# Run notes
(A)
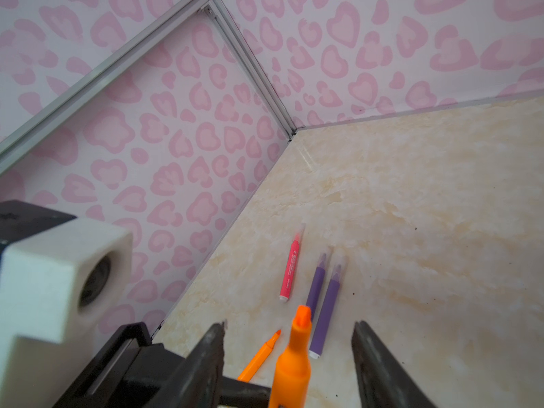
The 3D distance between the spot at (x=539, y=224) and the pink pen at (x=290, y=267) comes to 0.321m.
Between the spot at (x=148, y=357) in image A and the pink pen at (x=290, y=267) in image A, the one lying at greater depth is the pink pen at (x=290, y=267) in image A.
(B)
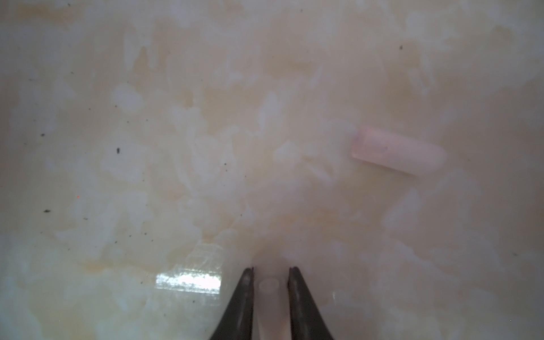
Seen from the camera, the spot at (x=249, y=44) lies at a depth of 0.100m.
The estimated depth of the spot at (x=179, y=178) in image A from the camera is 0.614m.
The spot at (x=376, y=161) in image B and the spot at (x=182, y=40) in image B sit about 0.117m from each other.
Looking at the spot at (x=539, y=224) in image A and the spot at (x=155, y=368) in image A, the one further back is the spot at (x=539, y=224) in image A.
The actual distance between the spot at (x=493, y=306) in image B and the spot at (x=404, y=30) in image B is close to 0.138m.
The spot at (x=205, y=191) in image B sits 0.100m from the camera.
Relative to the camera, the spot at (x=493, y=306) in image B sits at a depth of 0.094m.
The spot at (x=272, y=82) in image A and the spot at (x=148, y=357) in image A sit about 0.709m from each other.
